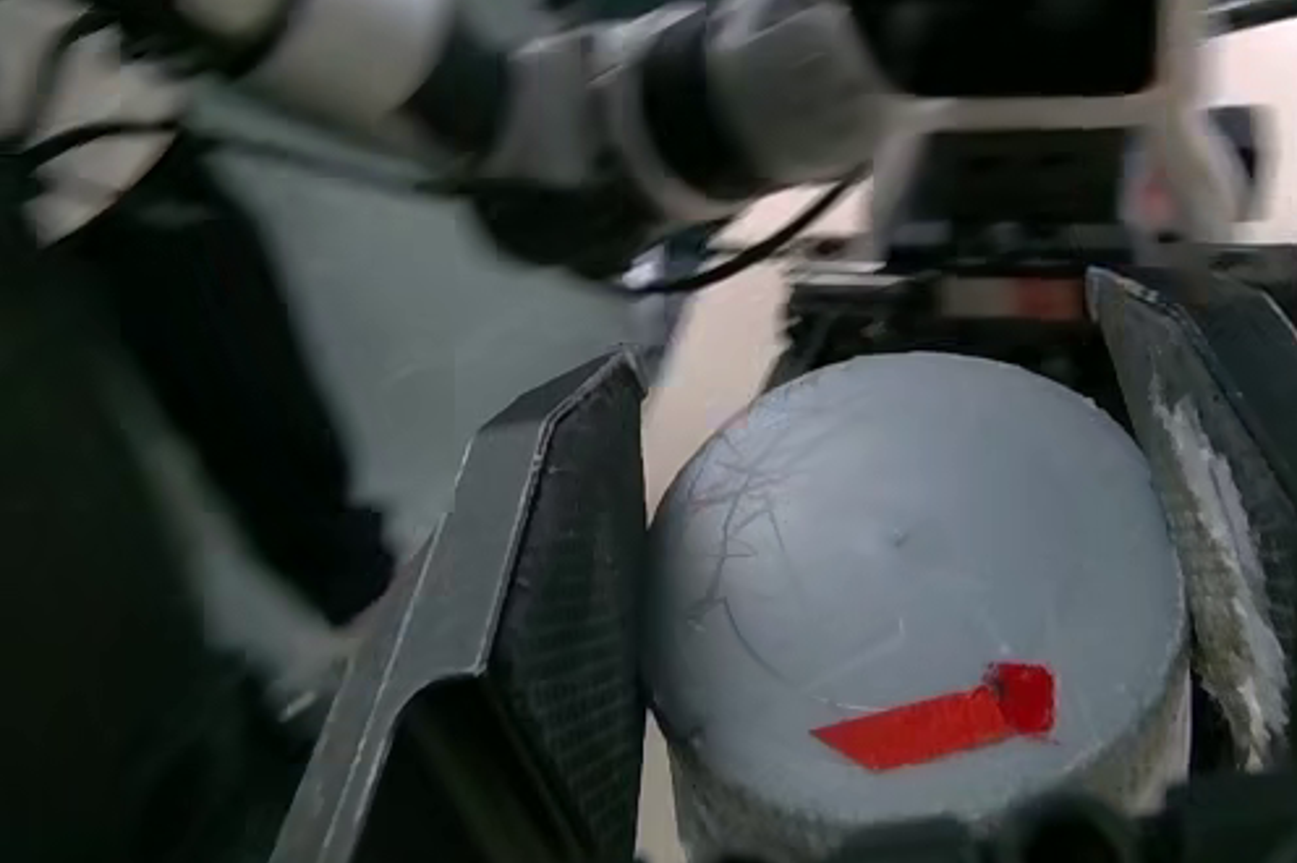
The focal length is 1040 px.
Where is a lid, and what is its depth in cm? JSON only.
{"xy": [906, 566], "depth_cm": 8.3}
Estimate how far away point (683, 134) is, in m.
0.32
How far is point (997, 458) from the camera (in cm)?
8.9
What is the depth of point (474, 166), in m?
0.34
